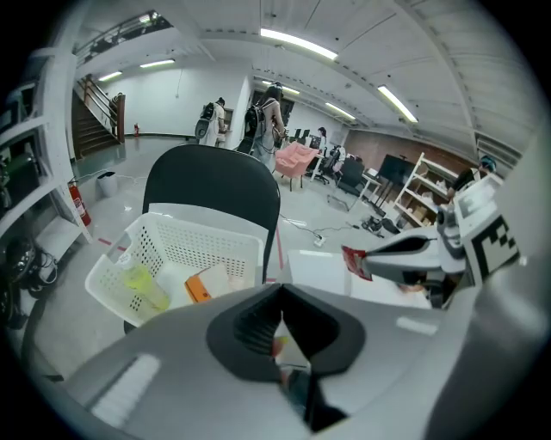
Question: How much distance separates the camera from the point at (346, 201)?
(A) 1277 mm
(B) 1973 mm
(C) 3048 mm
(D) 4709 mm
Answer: C

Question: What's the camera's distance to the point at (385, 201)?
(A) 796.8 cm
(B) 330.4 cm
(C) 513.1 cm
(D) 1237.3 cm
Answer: B

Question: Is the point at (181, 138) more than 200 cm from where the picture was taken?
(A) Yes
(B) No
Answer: A

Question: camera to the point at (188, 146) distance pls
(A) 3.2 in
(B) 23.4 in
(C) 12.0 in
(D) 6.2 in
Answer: C

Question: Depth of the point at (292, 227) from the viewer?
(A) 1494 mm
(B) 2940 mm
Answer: A

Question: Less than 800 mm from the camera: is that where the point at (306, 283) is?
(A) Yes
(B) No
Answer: A

